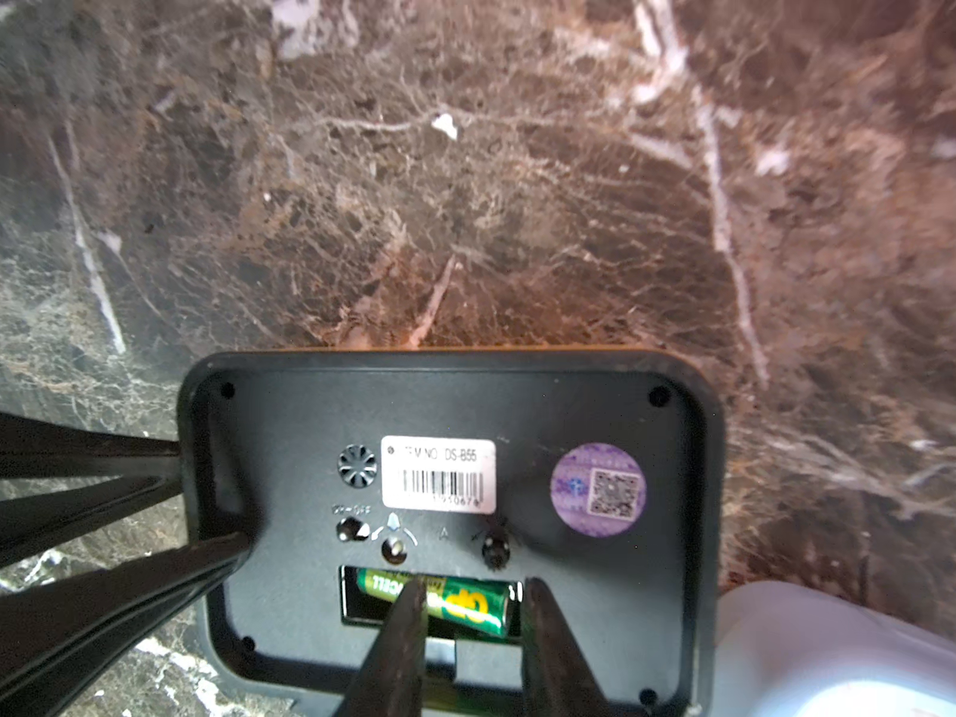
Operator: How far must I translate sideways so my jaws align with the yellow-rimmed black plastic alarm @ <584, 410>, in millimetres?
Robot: 28mm to the right
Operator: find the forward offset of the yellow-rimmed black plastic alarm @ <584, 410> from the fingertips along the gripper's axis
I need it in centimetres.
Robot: 2.4cm
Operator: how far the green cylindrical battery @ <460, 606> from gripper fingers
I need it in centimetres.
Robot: 2.0cm
